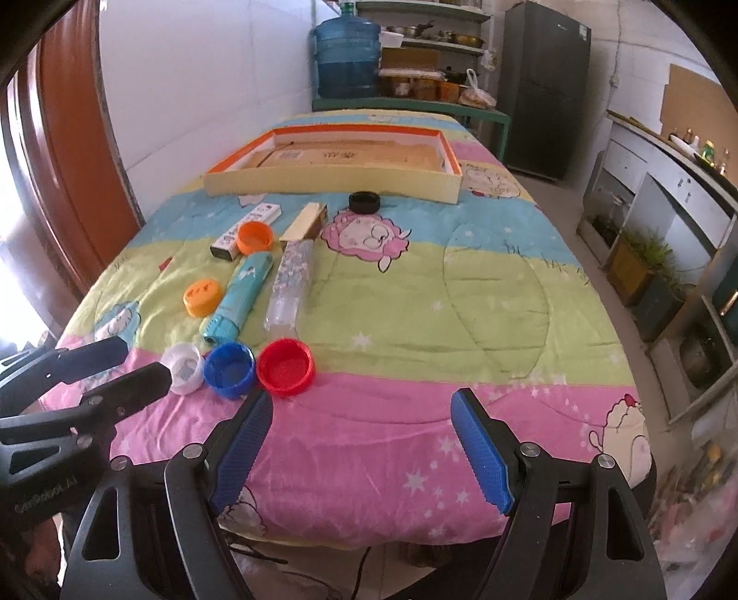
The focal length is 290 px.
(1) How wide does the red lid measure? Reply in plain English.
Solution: Around 3.1 cm, I'd say.
